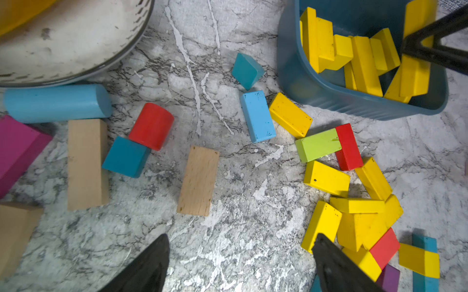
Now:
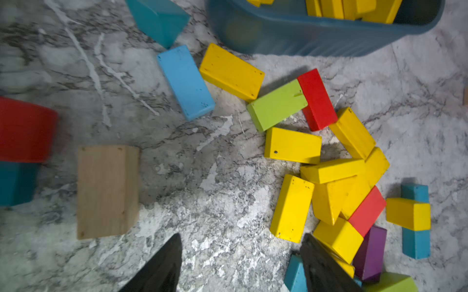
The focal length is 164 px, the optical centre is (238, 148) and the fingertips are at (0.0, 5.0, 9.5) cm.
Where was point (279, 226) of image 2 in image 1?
[311, 243]
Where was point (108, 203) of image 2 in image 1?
[201, 189]
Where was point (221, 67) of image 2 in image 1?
[284, 110]
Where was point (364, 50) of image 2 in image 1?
[385, 117]
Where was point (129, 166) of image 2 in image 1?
[216, 166]
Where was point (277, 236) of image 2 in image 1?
[309, 251]
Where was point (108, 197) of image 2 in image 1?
[202, 185]
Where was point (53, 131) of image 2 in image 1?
[168, 131]
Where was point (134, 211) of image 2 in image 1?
[209, 202]
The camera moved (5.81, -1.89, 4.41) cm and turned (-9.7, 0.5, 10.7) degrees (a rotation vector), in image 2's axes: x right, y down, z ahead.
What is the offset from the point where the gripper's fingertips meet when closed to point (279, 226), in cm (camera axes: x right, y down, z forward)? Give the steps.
In image 1: (311, 243)
Lens distortion: small
Corrected for the turn = (311, 243) rotated by (9.7, -0.5, -10.7) degrees = (317, 195)
Shift in x = 317 - 279 = 38 px
Pixels from centre = 317 - 238 = 79 px
Depth = (focal length * move right - pixels from centre * move ahead) / shift = (164 * 5.81 - 79 * 4.41) / 38 = (952.84 - 348.39) / 38 = 604.45 / 38 = 15.9 cm
Right of the camera ~ 3.9 cm
Down from the camera ~ 7.1 cm
Offset = (right, down, depth) - fingertips = (3.9, 7.1, 15.9) - (0.0, 5.0, 9.5) = (3.9, 2.1, 6.4) cm
Between the fingers? no
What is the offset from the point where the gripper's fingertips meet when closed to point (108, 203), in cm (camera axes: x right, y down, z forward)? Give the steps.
In image 1: (201, 189)
Lens distortion: small
Corrected for the turn = (201, 189) rotated by (9.7, -0.5, -10.7) degrees = (206, 167)
Shift in x = 206 - 108 = 98 px
Pixels from centre = 206 - 238 = -32 px
Depth = (focal length * move right - pixels from centre * move ahead) / shift = (164 * 5.81 - (-32) * 4.41) / 98 = (952.84 - (-141.12)) / 98 = 1093.96 / 98 = 11.2 cm
Right of the camera ~ -9.0 cm
Down from the camera ~ 3.5 cm
Offset = (right, down, depth) - fingertips = (-9.0, 3.5, 11.2) - (0.0, 5.0, 9.5) = (-9.0, -1.5, 1.7) cm
Between the fingers? no
